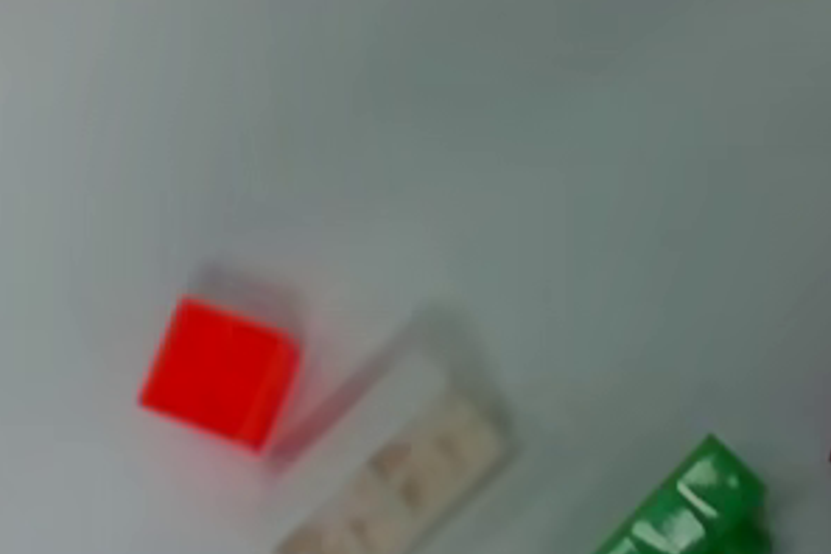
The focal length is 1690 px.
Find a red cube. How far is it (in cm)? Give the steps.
Location: (222, 376)
Opposite edges: (159, 347), (284, 397)
Span in pixels = sqrt((284 - 159)**2 + (397 - 347)**2) = 135 px
Real span ~ 1.8 cm
Distance from the camera = focal length * real span / span in pixels = 1690 * 1.8 / 135 = 22.5 cm
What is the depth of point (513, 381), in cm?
22.2
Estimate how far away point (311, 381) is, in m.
0.227
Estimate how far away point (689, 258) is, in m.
0.222
